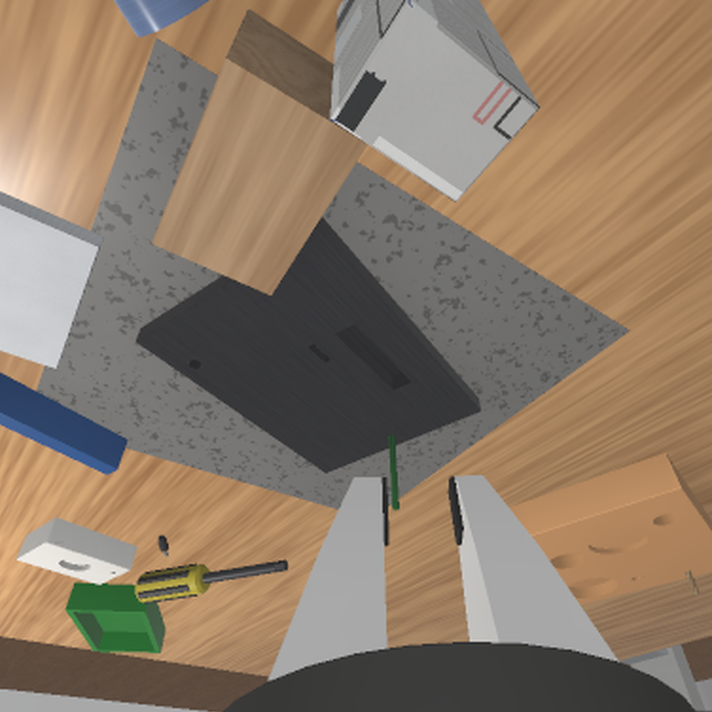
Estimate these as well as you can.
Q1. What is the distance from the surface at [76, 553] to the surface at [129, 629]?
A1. 24.8 cm

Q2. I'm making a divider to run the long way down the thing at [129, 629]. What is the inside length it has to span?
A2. 12.9 cm

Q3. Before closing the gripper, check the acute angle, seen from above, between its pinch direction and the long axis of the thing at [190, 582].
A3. 17°

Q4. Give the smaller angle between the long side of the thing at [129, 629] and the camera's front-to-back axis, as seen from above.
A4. 9°

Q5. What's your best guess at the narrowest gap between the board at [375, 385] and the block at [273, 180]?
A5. 0.4 cm

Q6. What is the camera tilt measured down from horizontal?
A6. 44°

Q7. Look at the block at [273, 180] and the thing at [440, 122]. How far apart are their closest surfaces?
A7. 1.5 cm

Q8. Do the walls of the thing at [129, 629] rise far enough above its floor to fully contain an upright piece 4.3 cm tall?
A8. No

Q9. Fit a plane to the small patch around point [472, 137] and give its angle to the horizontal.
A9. 0°

